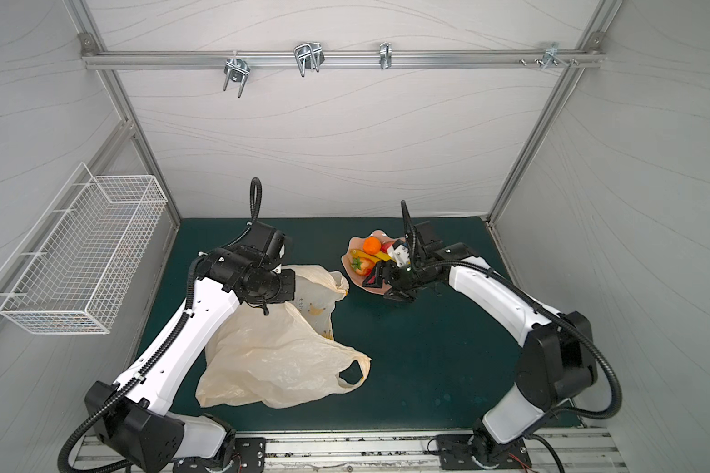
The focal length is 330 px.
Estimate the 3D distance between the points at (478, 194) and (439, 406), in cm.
75.1
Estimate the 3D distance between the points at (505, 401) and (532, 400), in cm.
10.2
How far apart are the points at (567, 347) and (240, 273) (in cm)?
50.9
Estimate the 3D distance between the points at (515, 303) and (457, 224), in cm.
74.5
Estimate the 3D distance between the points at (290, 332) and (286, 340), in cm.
2.2
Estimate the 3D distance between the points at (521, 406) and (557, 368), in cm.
13.6
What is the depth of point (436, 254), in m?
0.643
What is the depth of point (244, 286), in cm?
51.4
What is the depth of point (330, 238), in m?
1.097
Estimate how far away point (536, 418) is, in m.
0.548
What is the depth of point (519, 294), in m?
0.532
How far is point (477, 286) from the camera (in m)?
0.572
